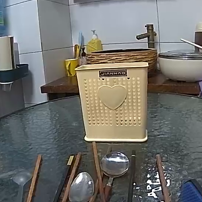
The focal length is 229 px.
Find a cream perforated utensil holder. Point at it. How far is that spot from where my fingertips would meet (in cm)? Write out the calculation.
Where the fingertips would meet: at (89, 177), depth ≈ 12.9 cm
Cream perforated utensil holder: at (113, 103), depth ≈ 44.8 cm
Ahead = object depth - fingertip depth = 44.8 - 12.9 = 31.9 cm
Right of the fingertips ≈ 5.0 cm
Down from the fingertips ≈ -6.0 cm
Total distance = √(ahead² + right² + down²) = √(31.9² + 5.0² + (-6.0)²) = 32.8 cm
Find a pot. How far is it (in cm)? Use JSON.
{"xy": [186, 65], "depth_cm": 91.8}
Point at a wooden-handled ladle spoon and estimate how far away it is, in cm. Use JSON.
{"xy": [114, 165], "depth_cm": 35.4}
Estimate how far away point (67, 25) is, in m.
1.44
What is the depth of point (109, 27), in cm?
141.4
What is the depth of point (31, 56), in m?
1.23
